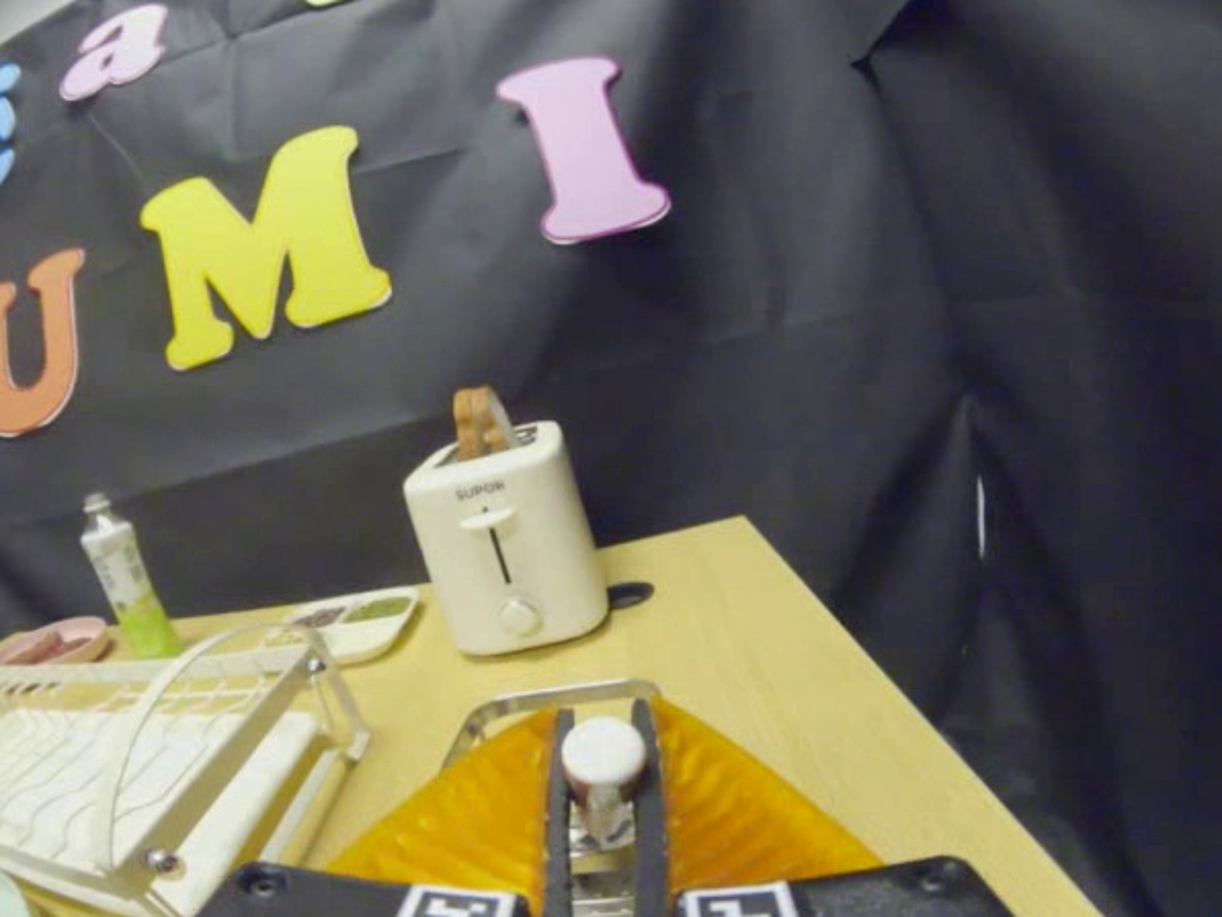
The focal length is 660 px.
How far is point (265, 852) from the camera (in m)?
0.224
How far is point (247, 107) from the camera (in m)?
0.704
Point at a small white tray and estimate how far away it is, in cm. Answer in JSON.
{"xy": [359, 622], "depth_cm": 56.2}
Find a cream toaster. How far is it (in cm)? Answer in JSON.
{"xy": [507, 538], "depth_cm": 44.7}
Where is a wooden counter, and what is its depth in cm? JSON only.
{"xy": [794, 682], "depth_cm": 33.2}
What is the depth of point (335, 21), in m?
0.700
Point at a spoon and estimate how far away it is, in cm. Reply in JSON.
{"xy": [601, 760], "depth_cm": 10.7}
